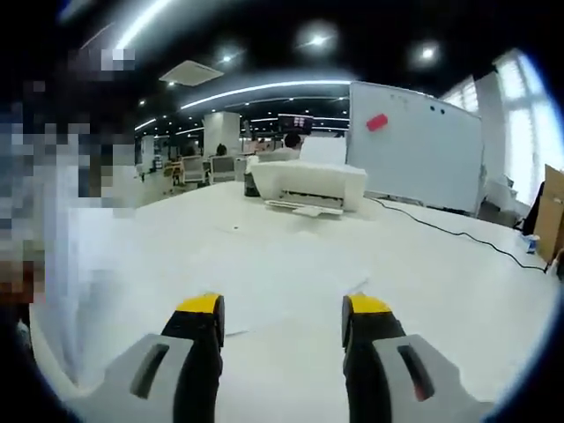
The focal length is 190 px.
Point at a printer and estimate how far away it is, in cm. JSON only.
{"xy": [312, 189], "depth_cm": 67.6}
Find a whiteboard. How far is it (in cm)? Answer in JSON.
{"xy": [424, 158], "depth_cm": 72.7}
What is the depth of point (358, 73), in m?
2.70
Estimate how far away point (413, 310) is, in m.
0.20
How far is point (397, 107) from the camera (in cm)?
69.6
